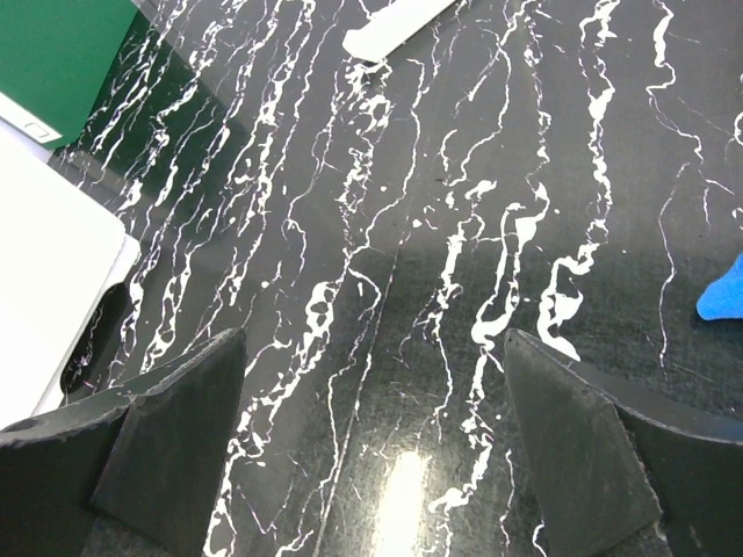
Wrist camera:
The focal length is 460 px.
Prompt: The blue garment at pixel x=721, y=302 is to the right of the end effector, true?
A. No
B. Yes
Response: B

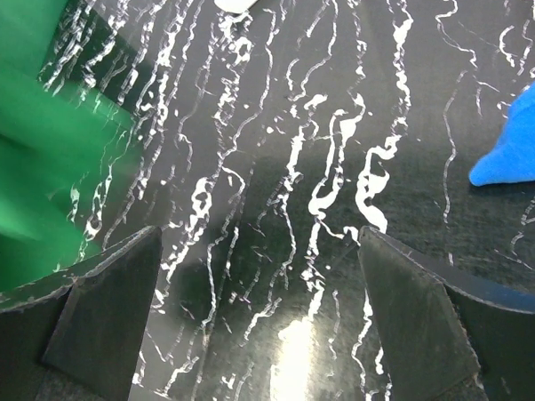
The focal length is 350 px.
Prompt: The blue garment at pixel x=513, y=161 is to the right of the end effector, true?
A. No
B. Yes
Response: B

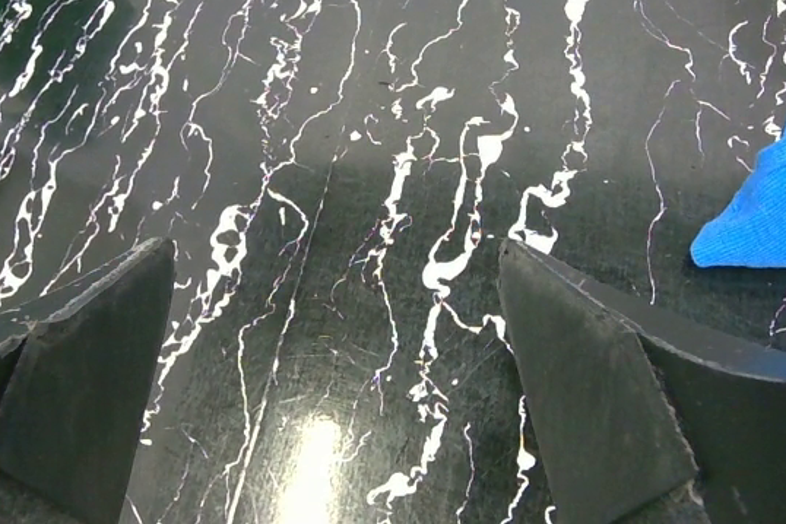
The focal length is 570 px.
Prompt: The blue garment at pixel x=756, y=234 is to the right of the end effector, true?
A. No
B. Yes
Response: B

